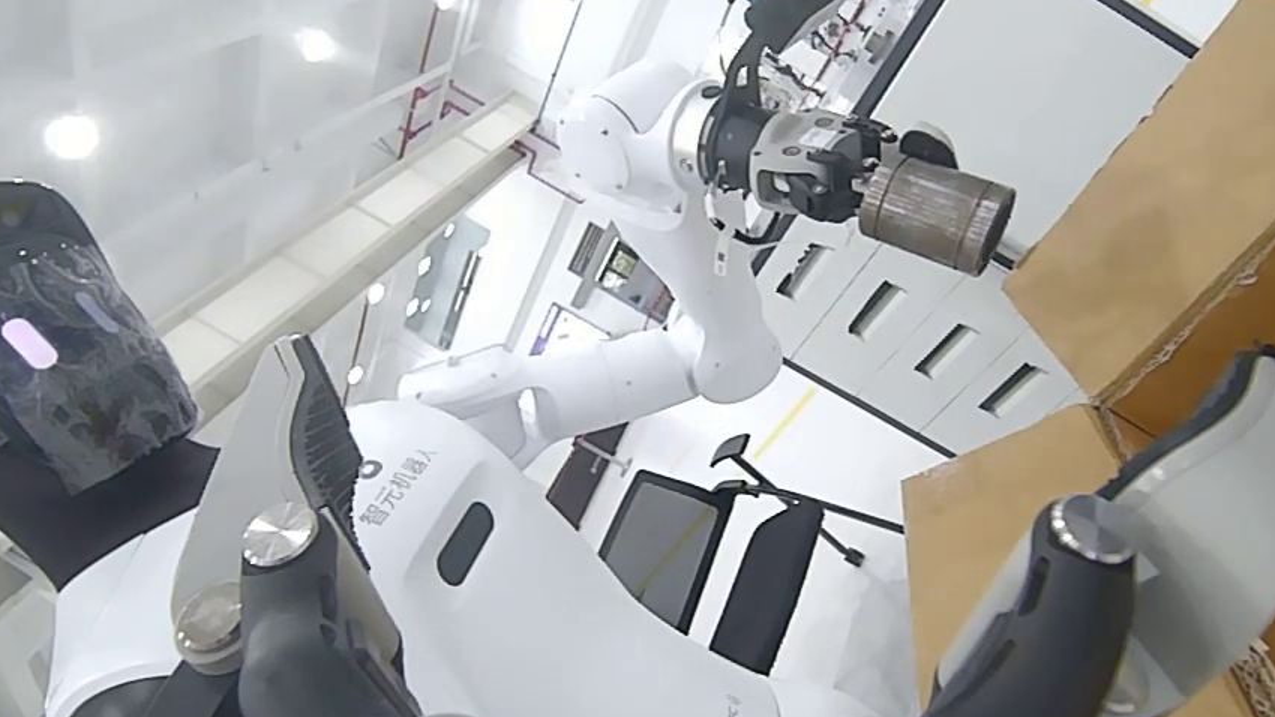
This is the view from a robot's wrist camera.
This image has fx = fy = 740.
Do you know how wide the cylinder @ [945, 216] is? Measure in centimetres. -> 5.0
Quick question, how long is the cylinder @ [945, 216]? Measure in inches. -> 3.0
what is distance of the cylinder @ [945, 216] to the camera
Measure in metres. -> 0.397
